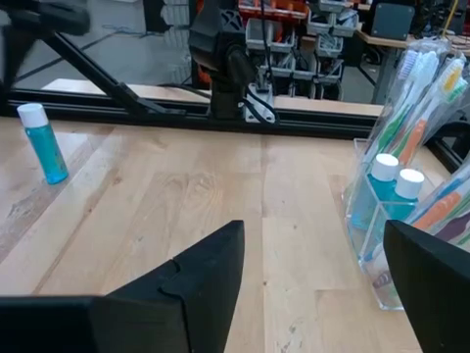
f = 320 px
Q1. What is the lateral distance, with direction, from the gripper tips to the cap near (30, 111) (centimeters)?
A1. 27.9 centimeters to the left

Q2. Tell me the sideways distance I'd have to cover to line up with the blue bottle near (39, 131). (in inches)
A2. 10.9 inches to the left

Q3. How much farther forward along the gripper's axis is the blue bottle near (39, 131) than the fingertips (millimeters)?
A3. 241 millimeters

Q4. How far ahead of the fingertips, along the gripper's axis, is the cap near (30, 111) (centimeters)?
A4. 23.9 centimeters

